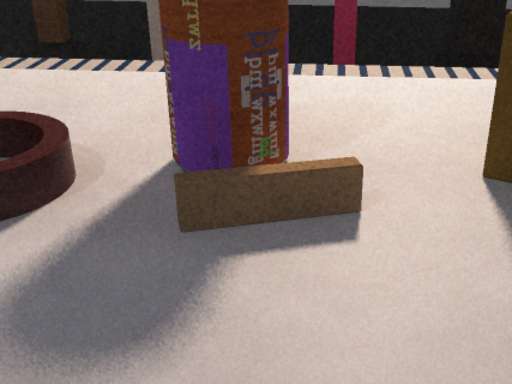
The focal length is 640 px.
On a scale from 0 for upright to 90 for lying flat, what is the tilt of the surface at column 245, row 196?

0°

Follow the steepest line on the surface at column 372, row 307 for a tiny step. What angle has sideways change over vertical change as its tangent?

90°

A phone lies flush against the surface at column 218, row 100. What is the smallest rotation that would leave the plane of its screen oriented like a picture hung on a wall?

0°

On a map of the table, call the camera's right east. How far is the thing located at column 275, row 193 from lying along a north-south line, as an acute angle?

80°

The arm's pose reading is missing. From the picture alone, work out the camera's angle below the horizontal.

25°

